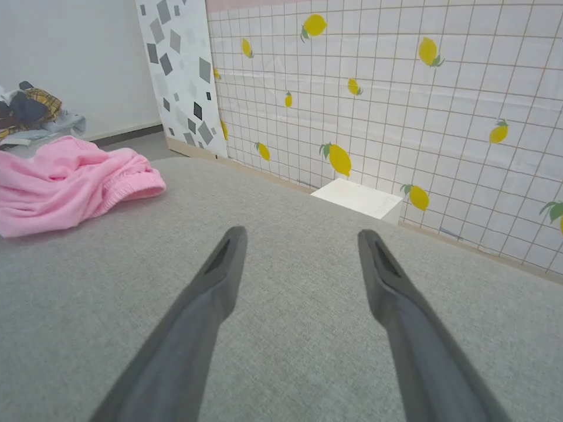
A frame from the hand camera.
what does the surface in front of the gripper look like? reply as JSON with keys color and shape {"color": "grey", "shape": "flat"}
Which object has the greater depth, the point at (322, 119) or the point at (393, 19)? Probably the point at (322, 119).
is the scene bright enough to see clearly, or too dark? It's bright enough, with soft, even lighting and no heavy shadows.
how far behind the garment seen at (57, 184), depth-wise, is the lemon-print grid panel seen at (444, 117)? The lemon-print grid panel seen at (444, 117) is 0.344 m farther back.
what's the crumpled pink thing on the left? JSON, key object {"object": "pink cloth or garment"}
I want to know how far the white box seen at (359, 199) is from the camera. Estimated at 0.802 m.
